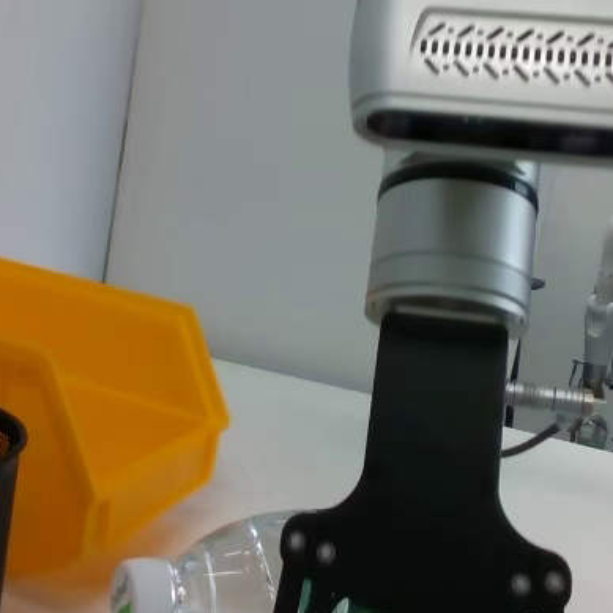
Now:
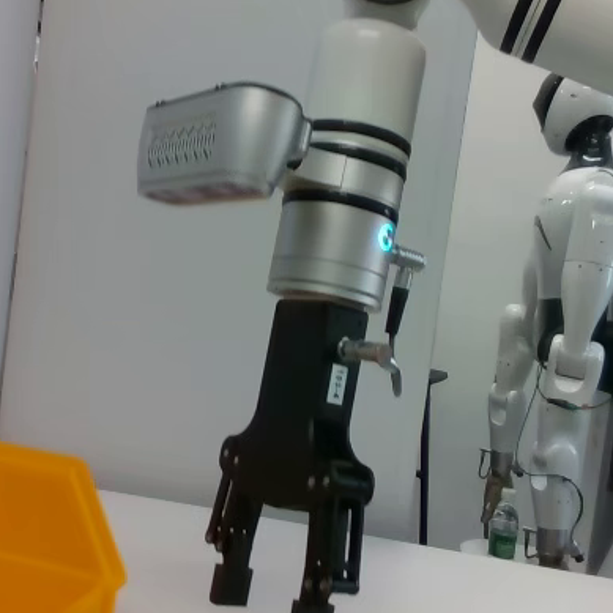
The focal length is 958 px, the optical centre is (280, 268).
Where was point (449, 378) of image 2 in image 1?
[547, 286]
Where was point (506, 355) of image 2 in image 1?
[609, 267]
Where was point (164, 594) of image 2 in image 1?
[260, 449]
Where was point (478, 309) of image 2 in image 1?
[582, 219]
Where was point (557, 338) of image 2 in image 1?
out of view
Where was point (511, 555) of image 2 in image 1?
hidden
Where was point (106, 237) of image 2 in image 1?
[215, 106]
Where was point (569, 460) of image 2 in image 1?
out of view
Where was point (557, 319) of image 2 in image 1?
out of view
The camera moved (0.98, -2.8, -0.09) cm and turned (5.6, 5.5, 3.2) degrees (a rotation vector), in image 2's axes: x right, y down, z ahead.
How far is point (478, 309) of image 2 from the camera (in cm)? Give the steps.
In image 1: (582, 219)
Lens distortion: small
With the camera's turn undone = (582, 219) rotated by (-5.6, -5.5, -3.2) degrees = (483, 299)
Parallax in y = 299 - 309 = -10 px
Pixels from centre = 299 - 268 = 31 px
Depth = (focal length · move down - pixels from centre · move ahead) / parallax = (958 · (-2.8) - 31 · (-0.09)) / (-10) = (-2682.4 - (-2.79)) / (-10) = -2679.61 / (-10) = 268.0 cm
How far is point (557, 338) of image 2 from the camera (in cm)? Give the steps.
In image 1: out of view, so can't triangulate
Depth by eye ≈ 190.0 cm
